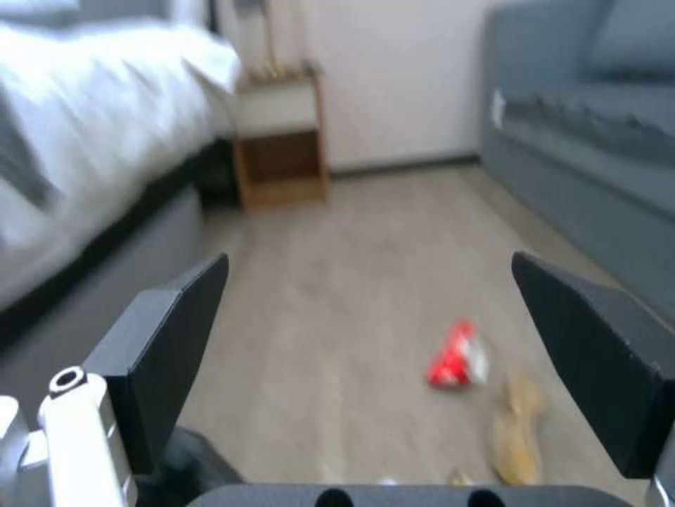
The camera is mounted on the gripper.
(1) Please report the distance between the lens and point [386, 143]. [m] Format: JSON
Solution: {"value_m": 1.884}
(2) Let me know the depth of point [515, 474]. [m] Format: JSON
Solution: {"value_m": 0.495}
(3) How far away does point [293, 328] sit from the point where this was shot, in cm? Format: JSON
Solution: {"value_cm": 88.6}
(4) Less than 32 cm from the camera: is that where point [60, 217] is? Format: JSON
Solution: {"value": false}
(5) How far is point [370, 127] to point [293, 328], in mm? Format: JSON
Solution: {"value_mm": 1213}
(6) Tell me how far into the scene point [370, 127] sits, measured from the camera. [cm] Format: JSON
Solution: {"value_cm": 186.0}
